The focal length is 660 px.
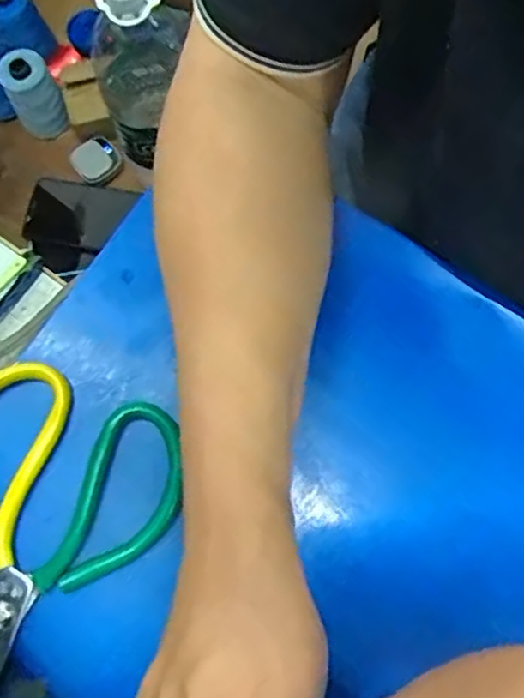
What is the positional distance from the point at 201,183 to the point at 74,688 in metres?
0.254

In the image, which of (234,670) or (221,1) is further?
(221,1)

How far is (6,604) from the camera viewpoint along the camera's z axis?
0.334 meters

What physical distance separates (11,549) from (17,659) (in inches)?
2.03

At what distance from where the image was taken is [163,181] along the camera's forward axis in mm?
312

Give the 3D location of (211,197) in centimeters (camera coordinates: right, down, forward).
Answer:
(-2.3, -6.9, 29.4)

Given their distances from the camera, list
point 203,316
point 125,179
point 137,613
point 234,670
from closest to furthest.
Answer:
point 234,670 < point 203,316 < point 137,613 < point 125,179

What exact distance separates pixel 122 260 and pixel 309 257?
0.402ft

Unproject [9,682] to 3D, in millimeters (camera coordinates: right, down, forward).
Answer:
(-123, 161, 329)

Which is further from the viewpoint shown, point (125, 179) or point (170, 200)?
point (125, 179)

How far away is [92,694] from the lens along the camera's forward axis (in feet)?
1.099

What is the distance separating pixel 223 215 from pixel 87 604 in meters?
0.208

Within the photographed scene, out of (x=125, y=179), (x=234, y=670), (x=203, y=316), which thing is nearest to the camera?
(x=234, y=670)

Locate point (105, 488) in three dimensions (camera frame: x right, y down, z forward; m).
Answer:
(-0.084, 0.074, 0.356)

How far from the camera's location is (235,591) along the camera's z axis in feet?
0.753

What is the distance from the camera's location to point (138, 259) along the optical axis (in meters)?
0.382

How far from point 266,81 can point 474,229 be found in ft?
0.427

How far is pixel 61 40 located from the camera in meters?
0.862

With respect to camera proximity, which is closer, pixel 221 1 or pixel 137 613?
pixel 221 1

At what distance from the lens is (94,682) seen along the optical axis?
33.7 cm

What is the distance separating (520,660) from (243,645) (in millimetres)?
86

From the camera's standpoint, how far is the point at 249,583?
0.232 meters

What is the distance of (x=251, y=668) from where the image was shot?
22.0cm
